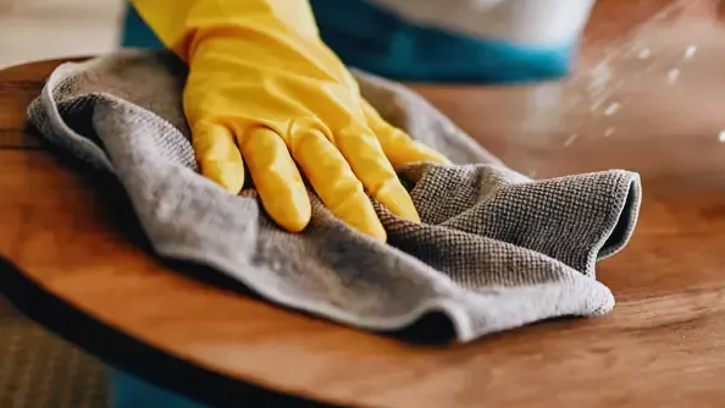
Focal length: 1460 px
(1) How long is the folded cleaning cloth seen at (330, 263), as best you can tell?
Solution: Maybe 295mm.
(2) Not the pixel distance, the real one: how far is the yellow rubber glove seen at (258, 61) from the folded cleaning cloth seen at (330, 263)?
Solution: I get 151mm.
